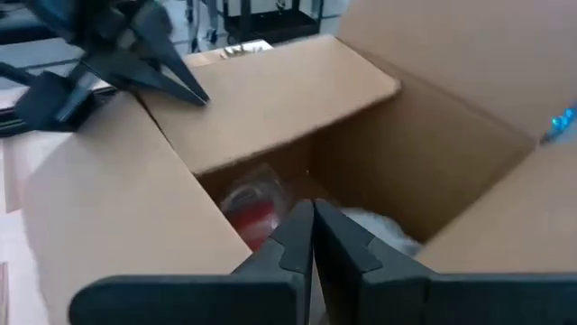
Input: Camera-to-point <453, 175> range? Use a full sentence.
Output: From the look of it, point <453, 175> is 12.6 inches from the camera.
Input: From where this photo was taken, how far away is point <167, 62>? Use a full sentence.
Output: From where the picture was taken, point <167, 62> is about 9.3 inches away.
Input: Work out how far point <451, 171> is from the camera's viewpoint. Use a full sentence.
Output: The depth of point <451, 171> is 12.6 inches.
